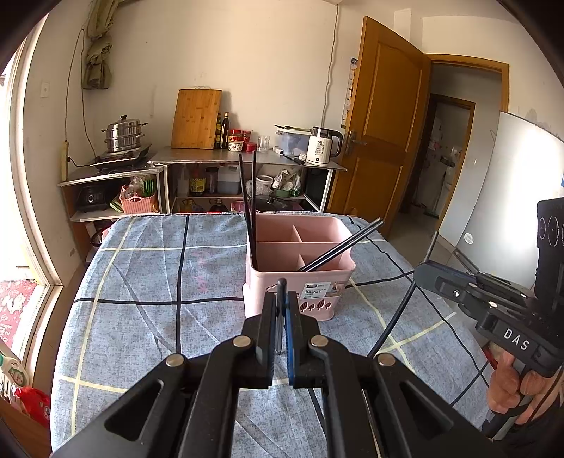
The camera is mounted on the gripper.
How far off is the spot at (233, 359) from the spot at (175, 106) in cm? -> About 162.9 cm
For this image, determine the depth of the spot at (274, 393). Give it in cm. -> About 22.0 cm
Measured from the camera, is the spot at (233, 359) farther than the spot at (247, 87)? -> No
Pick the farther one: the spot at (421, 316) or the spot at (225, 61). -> The spot at (225, 61)
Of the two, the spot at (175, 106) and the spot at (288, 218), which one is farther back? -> The spot at (175, 106)
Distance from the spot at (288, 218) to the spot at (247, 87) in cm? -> About 141.4 cm
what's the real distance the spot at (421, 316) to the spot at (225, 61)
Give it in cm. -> About 170.8 cm
